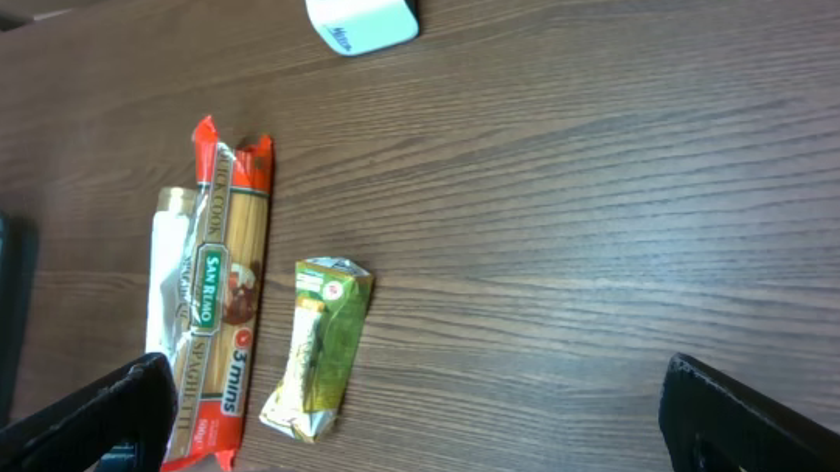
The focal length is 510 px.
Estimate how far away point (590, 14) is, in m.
0.399
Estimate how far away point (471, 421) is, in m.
0.368
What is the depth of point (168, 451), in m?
0.401
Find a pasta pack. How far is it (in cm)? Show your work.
Location: (210, 221)
Opposite edges: (150, 291), (257, 302)
Size in the image = sqrt((257 - 150)^2 + (302 - 291)^2) = 108 px
True size ≈ 10.4 cm
Depth = focal length * true size / size in the image = 510 * 10.4 / 108 = 49.1 cm
